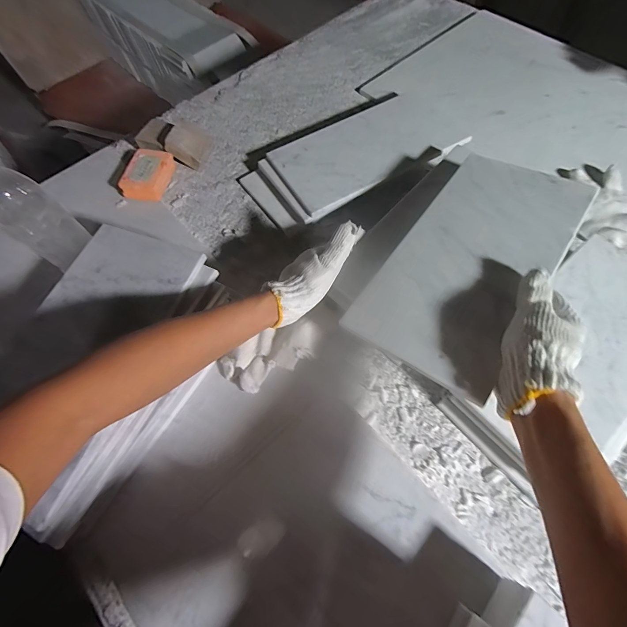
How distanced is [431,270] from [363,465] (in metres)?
0.229

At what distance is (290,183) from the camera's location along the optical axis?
1.706 ft

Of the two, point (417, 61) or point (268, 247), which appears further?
point (417, 61)

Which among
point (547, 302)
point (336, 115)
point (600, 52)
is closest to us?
point (547, 302)

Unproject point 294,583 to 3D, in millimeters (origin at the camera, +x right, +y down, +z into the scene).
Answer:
(-19, 269, 330)

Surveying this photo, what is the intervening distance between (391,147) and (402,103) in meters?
0.125

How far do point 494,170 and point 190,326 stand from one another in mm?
411

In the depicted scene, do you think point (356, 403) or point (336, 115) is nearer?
point (356, 403)

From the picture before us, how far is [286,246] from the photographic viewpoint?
1.692 ft

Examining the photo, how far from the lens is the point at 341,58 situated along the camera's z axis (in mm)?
718

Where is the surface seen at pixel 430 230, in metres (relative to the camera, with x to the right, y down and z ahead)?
(0.138, -0.098, 0.389)

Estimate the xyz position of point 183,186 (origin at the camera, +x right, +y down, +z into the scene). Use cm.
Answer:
(-22.9, -22.5, 58.4)

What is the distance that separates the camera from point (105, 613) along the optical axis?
13.47 inches

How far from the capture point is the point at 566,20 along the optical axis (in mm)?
1348

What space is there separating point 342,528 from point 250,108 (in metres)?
0.727

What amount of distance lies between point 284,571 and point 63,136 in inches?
80.15

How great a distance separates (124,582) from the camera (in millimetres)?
351

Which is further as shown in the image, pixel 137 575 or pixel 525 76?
pixel 525 76

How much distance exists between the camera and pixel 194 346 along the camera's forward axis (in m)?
0.306

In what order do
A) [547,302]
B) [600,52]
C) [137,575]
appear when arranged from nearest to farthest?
[547,302] → [137,575] → [600,52]

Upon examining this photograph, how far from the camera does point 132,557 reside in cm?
35.8

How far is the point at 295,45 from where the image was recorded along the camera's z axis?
0.750 meters

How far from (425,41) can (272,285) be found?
0.738 meters
